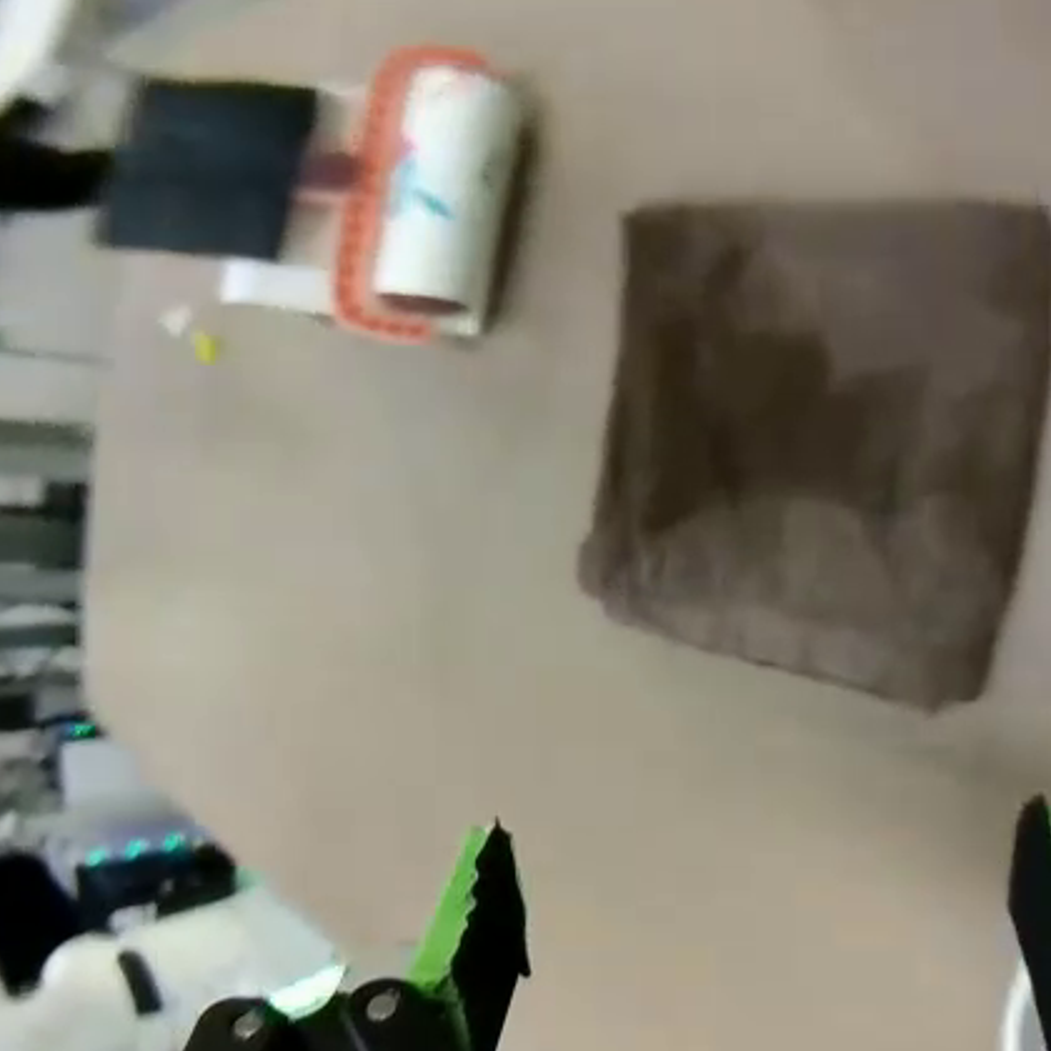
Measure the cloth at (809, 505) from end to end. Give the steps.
Actual span: about 15.9 cm
Endpoints: (787, 668), (850, 209)
Span in pixels = sqrt((850 - 787)^2 + (668 - 209)^2) = 463 px
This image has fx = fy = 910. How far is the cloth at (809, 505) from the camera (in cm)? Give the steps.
Distance from the camera = focal length * actual span / span in pixels = 910 * 15.9 / 463 = 31.3 cm
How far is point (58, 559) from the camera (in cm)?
188.6
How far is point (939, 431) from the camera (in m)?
0.27
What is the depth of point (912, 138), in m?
0.27
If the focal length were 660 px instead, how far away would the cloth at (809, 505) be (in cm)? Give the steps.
Distance from the camera = focal length * actual span / span in pixels = 660 * 15.9 / 463 = 22.7 cm
